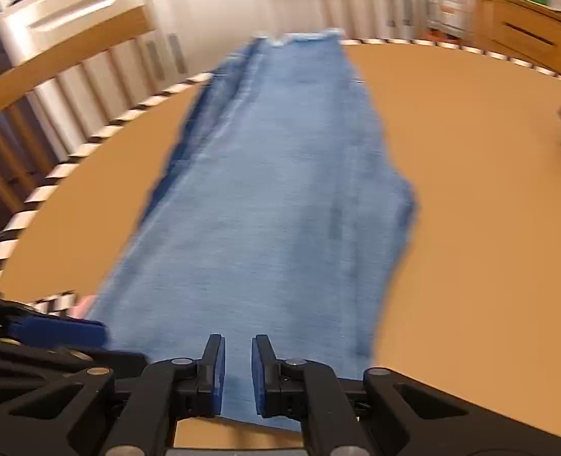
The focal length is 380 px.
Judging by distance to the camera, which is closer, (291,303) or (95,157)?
(291,303)

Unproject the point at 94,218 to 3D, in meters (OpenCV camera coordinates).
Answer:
(-0.176, -0.012, 0.331)

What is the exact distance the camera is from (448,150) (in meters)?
0.336

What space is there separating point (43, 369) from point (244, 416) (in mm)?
98

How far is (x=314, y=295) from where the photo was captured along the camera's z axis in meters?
0.205

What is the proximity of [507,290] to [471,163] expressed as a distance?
0.145 m

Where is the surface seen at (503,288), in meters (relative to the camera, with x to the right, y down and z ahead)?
(0.150, 0.037, 0.219)

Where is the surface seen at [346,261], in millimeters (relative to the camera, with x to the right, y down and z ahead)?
(38, 19, 216)

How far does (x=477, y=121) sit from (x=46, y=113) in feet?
3.837

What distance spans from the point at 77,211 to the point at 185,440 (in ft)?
0.879

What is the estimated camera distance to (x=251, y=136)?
1.149ft

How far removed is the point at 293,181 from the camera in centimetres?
29.2

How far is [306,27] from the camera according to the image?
3.808 feet

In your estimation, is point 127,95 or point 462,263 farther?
point 127,95

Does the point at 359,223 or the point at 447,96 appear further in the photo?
the point at 447,96

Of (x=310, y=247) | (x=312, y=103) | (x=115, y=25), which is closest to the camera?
(x=310, y=247)

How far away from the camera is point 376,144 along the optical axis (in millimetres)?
316

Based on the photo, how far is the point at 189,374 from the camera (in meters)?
0.094

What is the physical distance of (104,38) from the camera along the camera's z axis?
0.616m

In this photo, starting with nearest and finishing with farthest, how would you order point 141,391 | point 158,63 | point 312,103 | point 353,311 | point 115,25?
1. point 141,391
2. point 353,311
3. point 312,103
4. point 115,25
5. point 158,63

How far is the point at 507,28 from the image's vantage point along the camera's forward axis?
0.824 m

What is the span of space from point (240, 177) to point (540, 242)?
0.248 meters

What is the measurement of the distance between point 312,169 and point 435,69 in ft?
1.099
